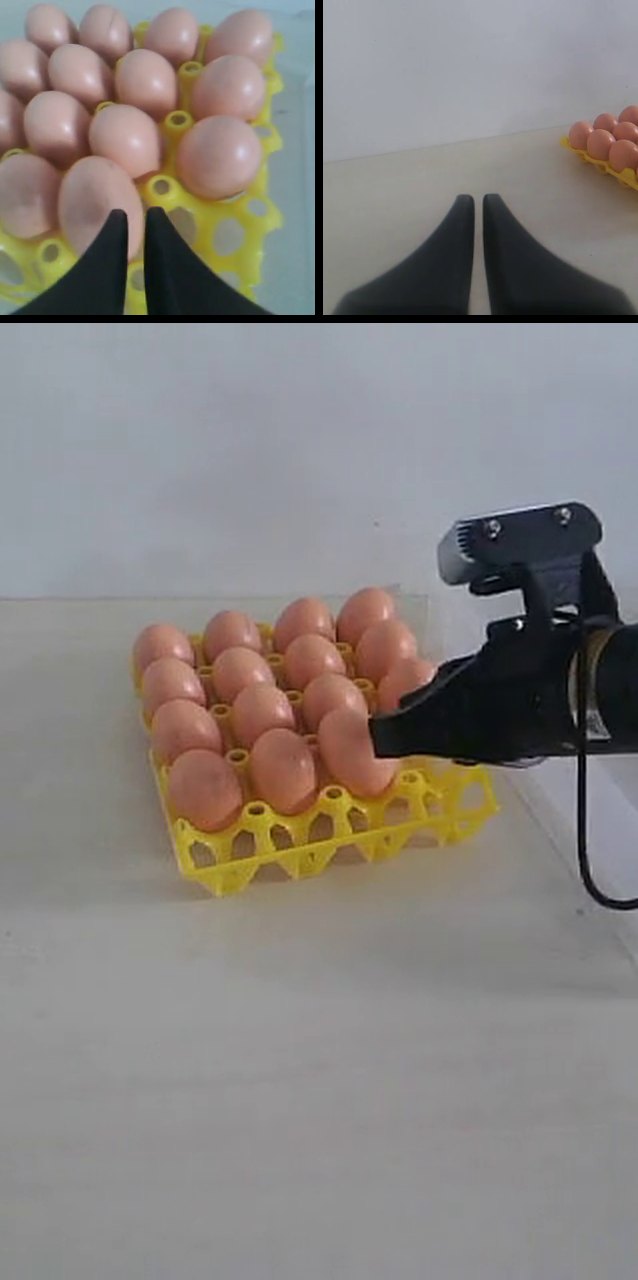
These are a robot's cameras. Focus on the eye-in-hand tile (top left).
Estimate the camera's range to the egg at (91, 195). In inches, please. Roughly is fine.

6 inches

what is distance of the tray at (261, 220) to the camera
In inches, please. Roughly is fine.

7 inches

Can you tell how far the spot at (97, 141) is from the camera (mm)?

180 millimetres

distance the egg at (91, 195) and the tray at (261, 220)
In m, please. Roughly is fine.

0.08 metres

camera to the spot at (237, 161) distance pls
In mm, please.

163 millimetres

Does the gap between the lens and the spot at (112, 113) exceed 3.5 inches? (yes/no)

Yes

